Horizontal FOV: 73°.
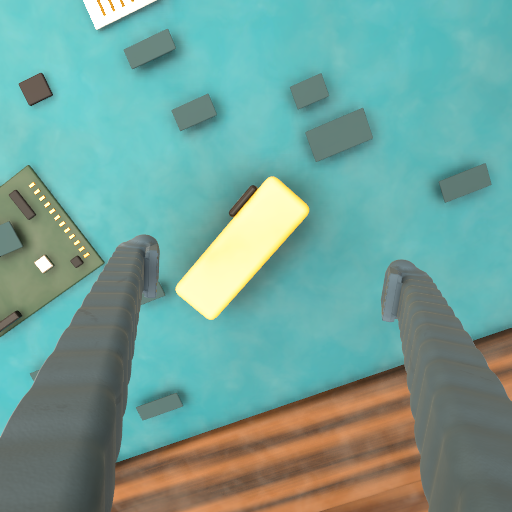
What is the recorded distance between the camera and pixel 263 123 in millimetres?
382

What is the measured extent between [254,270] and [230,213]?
0.063 meters

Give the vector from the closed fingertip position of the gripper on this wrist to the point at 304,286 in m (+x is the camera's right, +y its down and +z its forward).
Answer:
(0.046, 0.022, 0.115)

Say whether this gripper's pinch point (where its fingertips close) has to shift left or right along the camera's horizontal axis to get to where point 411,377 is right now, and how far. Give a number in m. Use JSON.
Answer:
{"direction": "right", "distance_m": 0.057}

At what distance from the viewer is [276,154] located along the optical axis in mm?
388

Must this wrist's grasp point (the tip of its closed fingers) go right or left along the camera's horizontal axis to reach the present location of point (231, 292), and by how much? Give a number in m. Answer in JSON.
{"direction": "left", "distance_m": 0.038}

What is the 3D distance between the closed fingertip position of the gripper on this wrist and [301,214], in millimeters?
76

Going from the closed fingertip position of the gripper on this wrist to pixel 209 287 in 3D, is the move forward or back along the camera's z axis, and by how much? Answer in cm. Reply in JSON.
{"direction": "forward", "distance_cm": 5.6}

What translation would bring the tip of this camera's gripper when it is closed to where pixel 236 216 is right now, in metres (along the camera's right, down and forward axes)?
(-0.032, -0.055, 0.046)

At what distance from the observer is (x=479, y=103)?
1.216 feet

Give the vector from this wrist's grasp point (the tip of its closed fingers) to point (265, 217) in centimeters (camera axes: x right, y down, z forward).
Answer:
(-0.3, -5.3, 4.1)

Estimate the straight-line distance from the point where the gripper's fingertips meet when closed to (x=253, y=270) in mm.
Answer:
54

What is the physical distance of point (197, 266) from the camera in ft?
1.169

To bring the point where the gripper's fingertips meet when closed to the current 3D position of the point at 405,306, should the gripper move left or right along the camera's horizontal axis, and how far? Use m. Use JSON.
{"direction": "right", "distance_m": 0.080}

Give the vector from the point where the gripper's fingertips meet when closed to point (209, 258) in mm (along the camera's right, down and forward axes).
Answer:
(-60, -13, 51)

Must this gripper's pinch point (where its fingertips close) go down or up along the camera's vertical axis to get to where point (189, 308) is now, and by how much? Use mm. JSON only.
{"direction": "down", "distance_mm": 50}

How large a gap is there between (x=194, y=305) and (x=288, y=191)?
0.500 feet

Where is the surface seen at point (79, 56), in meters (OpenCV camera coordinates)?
(-0.191, -0.216, 0.374)

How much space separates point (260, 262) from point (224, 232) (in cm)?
4.8

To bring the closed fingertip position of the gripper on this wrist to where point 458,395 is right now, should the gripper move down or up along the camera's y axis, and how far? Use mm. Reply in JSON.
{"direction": "down", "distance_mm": 26}
